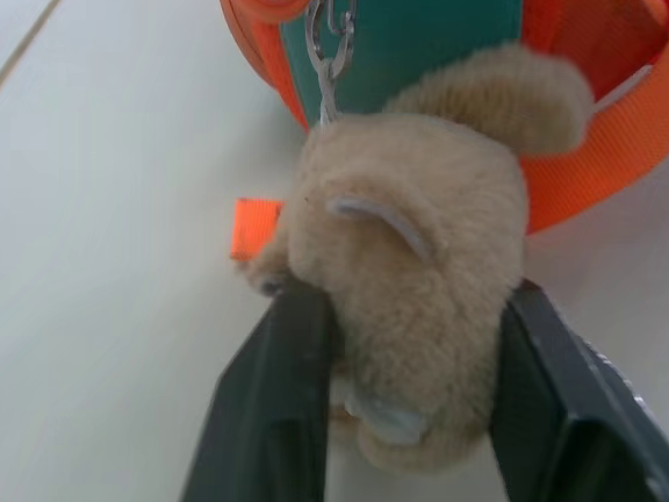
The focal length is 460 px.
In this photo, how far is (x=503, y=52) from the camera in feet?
0.285

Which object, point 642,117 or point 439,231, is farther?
point 642,117

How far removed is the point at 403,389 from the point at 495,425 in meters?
0.018

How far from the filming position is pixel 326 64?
0.098 meters

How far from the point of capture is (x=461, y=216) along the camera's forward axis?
73 millimetres

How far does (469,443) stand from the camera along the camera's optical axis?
0.075 meters

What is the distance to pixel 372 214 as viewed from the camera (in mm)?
73

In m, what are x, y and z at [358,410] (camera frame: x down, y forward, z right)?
(0.028, 0.081, 0.004)

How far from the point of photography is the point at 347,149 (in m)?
0.083

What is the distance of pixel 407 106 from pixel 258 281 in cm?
4.8

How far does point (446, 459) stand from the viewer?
7.7 centimetres

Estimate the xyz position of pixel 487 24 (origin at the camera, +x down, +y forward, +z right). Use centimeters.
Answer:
(-4.3, 8.6, 2.9)

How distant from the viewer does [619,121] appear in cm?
9.7

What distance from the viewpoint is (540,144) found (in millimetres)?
89

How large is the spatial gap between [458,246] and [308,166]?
31 millimetres

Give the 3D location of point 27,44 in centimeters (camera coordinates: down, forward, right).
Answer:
(-9.3, 20.4, -13.8)

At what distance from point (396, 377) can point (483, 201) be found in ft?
0.105

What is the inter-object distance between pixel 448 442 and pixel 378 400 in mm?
14
